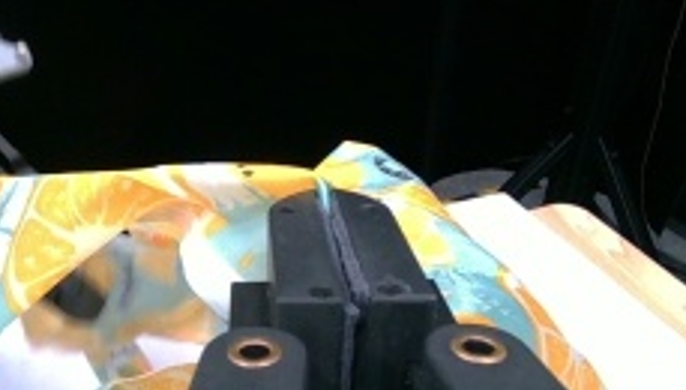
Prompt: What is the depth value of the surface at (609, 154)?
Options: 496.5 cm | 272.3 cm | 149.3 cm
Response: 149.3 cm

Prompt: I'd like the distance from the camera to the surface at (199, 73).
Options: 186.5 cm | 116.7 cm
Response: 116.7 cm

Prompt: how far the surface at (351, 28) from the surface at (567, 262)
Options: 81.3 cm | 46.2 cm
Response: 81.3 cm

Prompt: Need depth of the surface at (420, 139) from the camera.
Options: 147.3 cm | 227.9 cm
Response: 147.3 cm

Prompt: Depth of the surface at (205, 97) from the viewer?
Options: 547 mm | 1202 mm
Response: 1202 mm

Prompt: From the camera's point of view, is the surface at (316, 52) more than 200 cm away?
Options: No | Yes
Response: No

